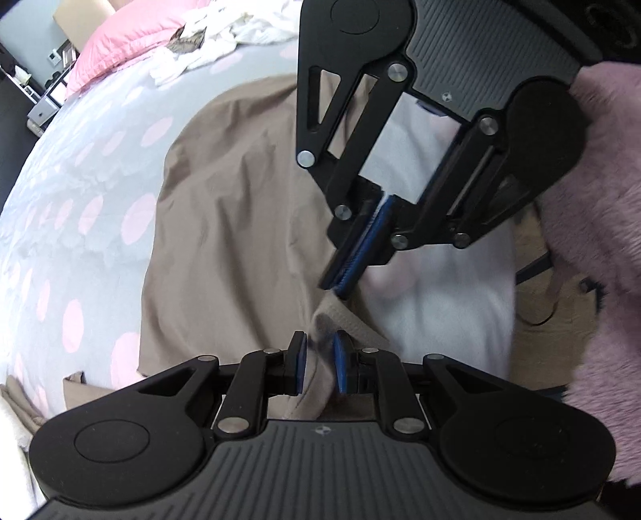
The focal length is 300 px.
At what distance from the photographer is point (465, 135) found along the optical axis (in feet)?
0.32

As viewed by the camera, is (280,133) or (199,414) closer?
(199,414)

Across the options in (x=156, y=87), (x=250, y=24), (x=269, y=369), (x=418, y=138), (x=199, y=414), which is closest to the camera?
(x=199, y=414)

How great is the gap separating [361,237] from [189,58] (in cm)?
59.1

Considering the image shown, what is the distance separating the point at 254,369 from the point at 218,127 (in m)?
0.29

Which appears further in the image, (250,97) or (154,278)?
(250,97)

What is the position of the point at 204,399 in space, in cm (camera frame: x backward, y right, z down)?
(-7.8, -3.4, 3.9)

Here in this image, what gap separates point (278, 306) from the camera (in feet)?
0.74

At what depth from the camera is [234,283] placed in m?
0.23

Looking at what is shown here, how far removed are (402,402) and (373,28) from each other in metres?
0.12

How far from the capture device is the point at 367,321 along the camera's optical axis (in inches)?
8.28

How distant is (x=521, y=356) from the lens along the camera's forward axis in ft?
1.92

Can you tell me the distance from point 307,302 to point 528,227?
2.506 feet

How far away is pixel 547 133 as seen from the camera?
0.08 metres

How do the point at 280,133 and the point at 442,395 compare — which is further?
the point at 280,133

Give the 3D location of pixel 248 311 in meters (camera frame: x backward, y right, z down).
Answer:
(-0.222, -0.054, 0.033)

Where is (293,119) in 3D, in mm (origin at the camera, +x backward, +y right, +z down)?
(-284, -29, -155)

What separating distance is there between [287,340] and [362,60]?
0.605ft

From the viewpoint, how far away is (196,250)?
0.777 ft

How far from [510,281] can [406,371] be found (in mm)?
160

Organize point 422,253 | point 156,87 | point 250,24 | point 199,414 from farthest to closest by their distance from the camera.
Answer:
point 156,87 > point 250,24 > point 422,253 > point 199,414

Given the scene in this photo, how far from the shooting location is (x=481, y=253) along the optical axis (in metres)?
0.21

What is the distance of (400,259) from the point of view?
22.5 cm
